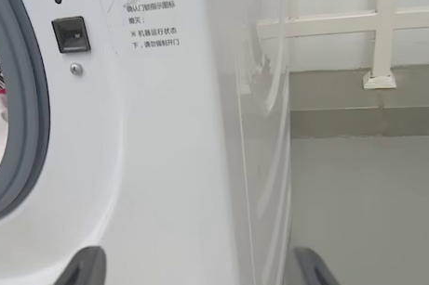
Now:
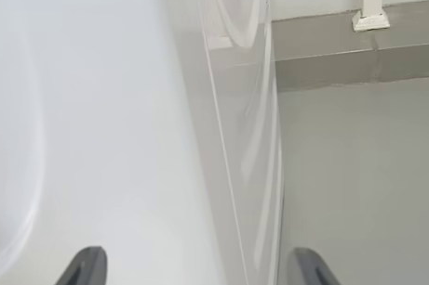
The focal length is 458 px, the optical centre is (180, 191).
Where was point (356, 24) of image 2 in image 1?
[366, 83]
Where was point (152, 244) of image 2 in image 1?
[189, 261]
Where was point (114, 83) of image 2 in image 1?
[179, 146]
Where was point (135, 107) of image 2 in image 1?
[191, 163]
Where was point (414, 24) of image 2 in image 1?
[419, 86]
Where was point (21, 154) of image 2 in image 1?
[98, 186]
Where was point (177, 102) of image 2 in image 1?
[221, 162]
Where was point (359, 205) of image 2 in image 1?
[357, 246]
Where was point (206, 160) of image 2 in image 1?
[235, 202]
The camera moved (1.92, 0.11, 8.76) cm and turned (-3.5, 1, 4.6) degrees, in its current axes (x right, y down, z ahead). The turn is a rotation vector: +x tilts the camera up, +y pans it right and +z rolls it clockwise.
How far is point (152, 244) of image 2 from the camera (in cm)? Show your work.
In image 1: (189, 261)
Lens distortion: small
Corrected for the turn = (189, 261) rotated by (3.5, -1, -4.6) degrees = (185, 232)
Disparity in x = 185 − 152 = 33 px
Pixels from centre = 185 − 180 = 5 px
Depth = (focal length × move right − pixels from centre × move ahead) / disparity = (458 × 1.92 − 5 × 8.76) / 33 = (879.36 − 43.8) / 33 = 835.56 / 33 = 25.3 cm
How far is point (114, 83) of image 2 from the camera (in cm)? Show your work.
In image 1: (179, 146)
Lens distortion: small
Corrected for the turn = (179, 146) rotated by (3.5, -1, -4.6) degrees = (166, 118)
Disparity in x = 166 − 114 = 52 px
Pixels from centre = 166 − 180 = -14 px
Depth = (focal length × move right − pixels from centre × move ahead) / disparity = (458 × 1.92 − (-14) × 8.76) / 52 = (879.36 − (-122.64)) / 52 = 1002 / 52 = 19.3 cm
